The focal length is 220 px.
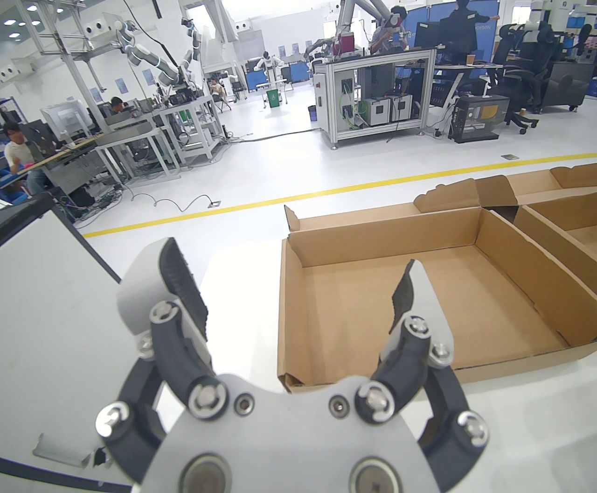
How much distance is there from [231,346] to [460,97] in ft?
10.924

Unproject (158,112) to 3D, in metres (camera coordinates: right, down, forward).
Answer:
(-1.880, -1.947, 3.041)

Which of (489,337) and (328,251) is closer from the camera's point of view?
(489,337)

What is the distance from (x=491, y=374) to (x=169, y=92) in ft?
14.691

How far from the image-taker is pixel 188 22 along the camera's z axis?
309.6cm

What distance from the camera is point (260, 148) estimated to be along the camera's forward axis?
11.345ft

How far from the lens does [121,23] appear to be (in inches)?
95.16

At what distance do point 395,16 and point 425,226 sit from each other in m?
3.411

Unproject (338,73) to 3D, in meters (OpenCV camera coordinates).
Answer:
(0.545, -2.016, 2.469)

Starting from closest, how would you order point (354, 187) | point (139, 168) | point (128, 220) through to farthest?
point (354, 187) < point (128, 220) < point (139, 168)

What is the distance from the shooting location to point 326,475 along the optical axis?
4.5 cm

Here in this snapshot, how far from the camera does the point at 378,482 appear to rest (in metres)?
0.044

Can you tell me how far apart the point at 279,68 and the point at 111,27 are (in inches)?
155.44

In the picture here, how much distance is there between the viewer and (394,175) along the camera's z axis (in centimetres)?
216.1

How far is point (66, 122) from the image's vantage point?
2811 mm

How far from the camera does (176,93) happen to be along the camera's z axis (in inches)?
126.79

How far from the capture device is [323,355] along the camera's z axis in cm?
26.9

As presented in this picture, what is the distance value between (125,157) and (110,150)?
20.8cm

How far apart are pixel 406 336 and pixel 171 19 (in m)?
5.523

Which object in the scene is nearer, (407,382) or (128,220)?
(407,382)

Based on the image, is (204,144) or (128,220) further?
(204,144)

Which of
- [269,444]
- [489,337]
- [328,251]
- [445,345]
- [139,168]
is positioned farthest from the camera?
[139,168]

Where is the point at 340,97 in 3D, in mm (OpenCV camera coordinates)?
(602, -1848, 2651)
